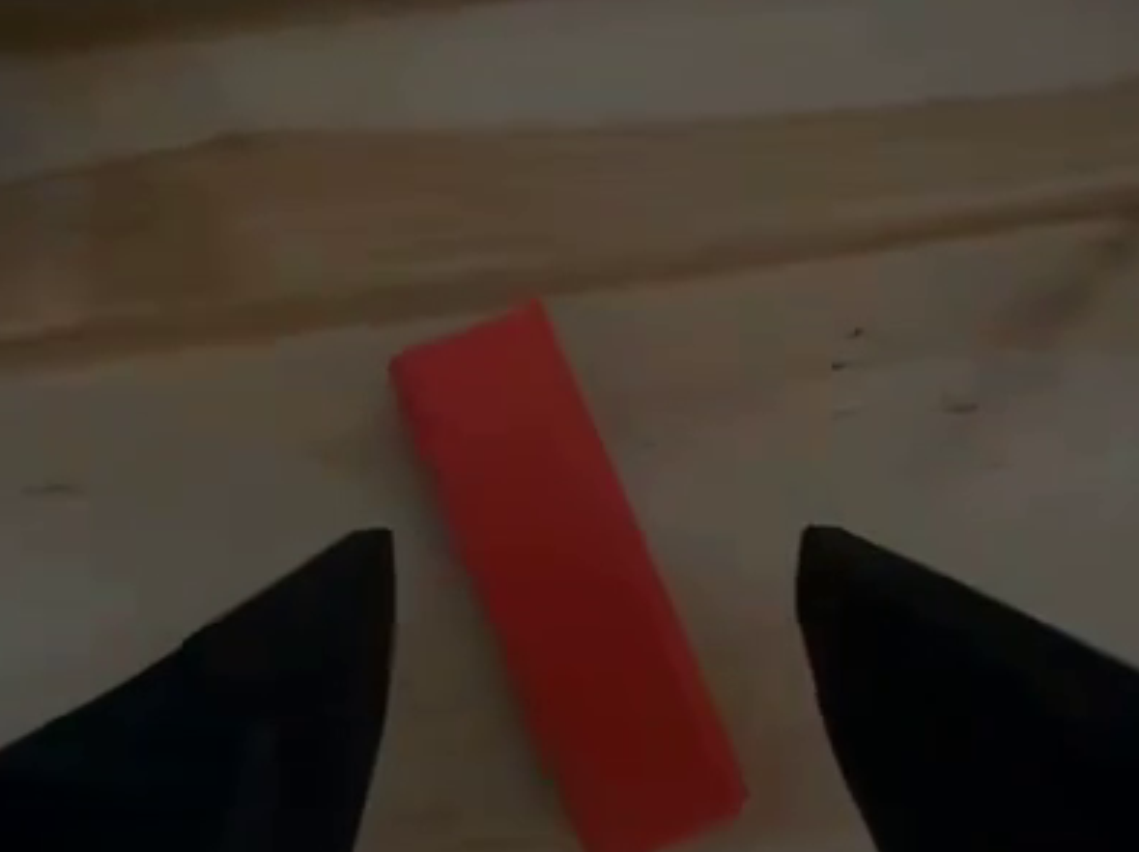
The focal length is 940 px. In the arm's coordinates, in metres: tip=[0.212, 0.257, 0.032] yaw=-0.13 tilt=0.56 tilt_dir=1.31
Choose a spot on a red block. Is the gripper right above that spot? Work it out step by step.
Red block: pixel (566, 578)
Spot straight below the gripper: (569, 580)
Offset right in the picture: about 0.000 m
Offset up in the picture: about 0.001 m
Picture right, in the arm's axes = (cos(yaw), sin(yaw)) = (cos(-0.13), sin(-0.13)) = (0.992, -0.130)
Picture up, in the arm's axes = (-sin(yaw), cos(yaw)) = (0.130, 0.992)
Move = offset right * picture right + offset up * picture up = 0.000 * (0.992, -0.130) + 0.001 * (0.130, 0.992) = (0.000, 0.001) m
Goal = tip + move = (0.212, 0.257) + (0.000, 0.001) = (0.212, 0.258) m
Distance to move = sqrt(0.000^2 + 0.001^2) = 0.001 m
Lined up (within 0.02 m)? 0.001 < 0.02, so yes
